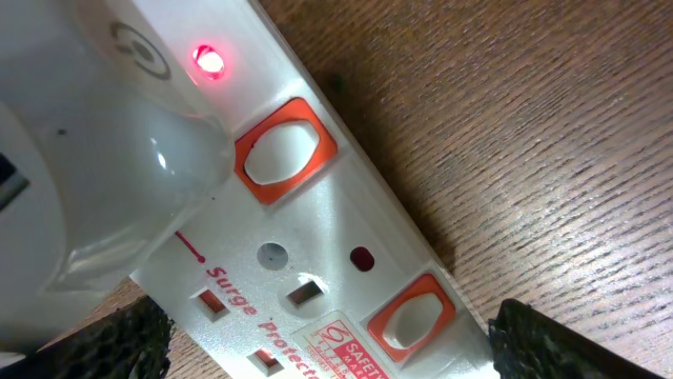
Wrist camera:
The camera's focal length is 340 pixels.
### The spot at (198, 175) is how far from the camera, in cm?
Roughly 5.1 centimetres.

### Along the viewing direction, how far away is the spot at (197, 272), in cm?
It's 8.5 centimetres away.

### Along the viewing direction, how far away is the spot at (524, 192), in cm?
Estimated at 10.0 centimetres.

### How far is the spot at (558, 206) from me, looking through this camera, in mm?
Depth: 101 millimetres.

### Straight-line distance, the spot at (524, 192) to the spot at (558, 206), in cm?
Roughly 1.2 centimetres in a straight line.

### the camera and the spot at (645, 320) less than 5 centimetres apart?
No.

